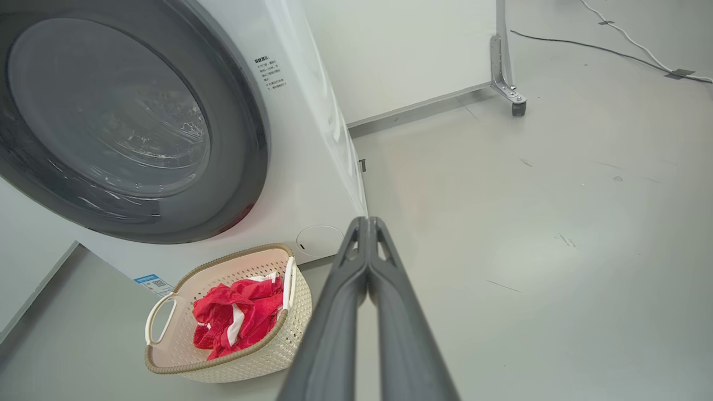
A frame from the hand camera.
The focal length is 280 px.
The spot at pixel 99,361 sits 0.682 m from the camera.
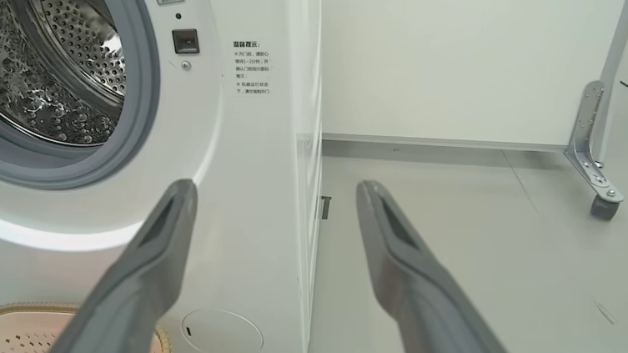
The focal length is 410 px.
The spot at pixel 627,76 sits 1.551 m from the camera.
